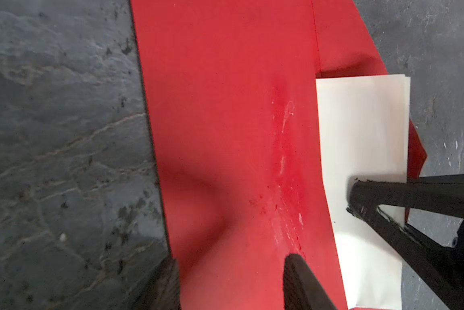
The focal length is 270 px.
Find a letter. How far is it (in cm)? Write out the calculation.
Position in the image: (364, 125)
Opposite edges: (363, 76), (363, 307)
Apparent span = 307 - 76 = 231 px
True span ~ 13.0 cm
Distance from the camera = focal length * true span / apparent span = 270 * 13.0 / 231 = 15.2 cm
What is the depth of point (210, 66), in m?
0.112
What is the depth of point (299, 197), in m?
0.142
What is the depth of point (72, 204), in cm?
8.0
